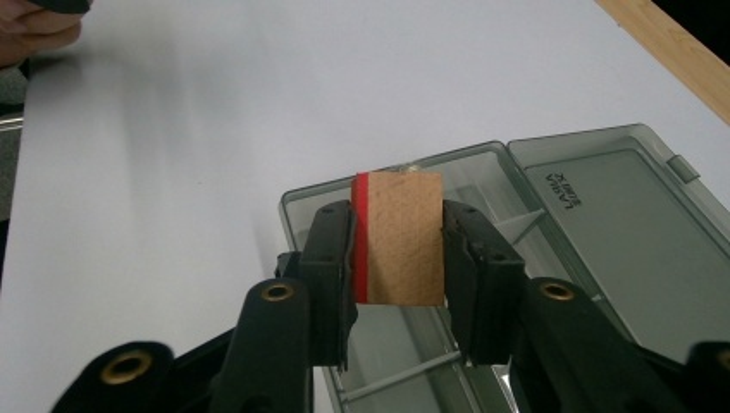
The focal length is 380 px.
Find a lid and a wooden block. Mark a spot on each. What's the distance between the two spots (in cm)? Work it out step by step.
Lid: pixel (600, 203), depth ≈ 23.8 cm
Wooden block: pixel (396, 197), depth ≈ 8.4 cm
Gap across the image ≈ 14.4 cm
Depth gap = 23.8 - 8.4 = 15.4 cm
Total distance = sqrt(gap across the image^2 + depth gap^2) = sqrt(14.4^2 + 15.4^2) = 21.1 cm
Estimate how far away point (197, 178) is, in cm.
23.6
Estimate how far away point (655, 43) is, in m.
0.37
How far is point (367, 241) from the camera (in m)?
0.08
